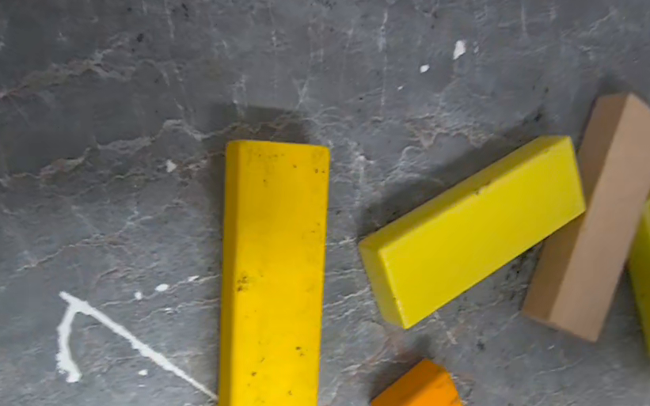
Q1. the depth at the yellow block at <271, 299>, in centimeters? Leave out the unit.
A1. 15.4

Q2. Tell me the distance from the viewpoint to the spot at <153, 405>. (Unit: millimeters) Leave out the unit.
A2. 154

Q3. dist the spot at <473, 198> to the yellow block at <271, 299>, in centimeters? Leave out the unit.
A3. 7.8

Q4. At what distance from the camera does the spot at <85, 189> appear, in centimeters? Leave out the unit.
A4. 14.3

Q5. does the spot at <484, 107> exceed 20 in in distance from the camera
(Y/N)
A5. N

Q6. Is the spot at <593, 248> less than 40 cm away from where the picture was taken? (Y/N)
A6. Y

